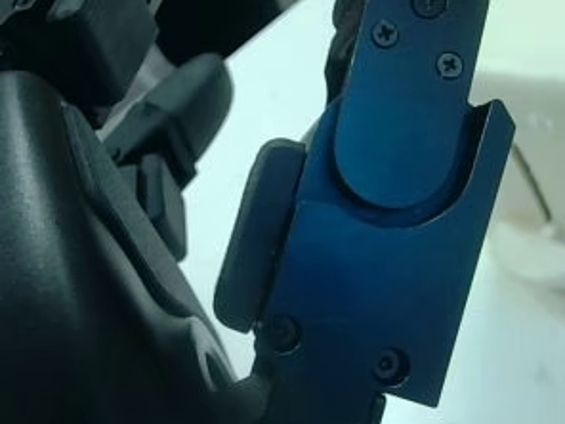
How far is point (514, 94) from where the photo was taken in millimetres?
164

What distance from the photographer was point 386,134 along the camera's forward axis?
60 mm

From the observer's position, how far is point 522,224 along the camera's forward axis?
210mm

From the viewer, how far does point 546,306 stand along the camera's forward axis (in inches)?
10.69

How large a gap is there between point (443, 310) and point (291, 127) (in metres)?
0.457

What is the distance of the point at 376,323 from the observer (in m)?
0.058

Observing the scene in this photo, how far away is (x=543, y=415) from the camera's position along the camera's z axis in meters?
0.246

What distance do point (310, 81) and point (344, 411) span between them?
0.499 metres

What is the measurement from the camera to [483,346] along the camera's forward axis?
10.87 inches

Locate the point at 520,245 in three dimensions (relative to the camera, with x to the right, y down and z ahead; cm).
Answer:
(8.6, 1.2, 21.2)

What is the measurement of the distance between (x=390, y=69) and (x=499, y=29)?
127 millimetres

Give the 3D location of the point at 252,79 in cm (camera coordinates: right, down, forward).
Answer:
(-3.2, -14.1, 60.7)

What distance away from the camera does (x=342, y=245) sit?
5.9 centimetres

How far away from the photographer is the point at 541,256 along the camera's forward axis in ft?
0.673

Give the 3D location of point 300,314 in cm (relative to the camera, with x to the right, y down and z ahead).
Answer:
(0.2, 1.1, 5.8)

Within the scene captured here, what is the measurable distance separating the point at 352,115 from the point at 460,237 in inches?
0.66
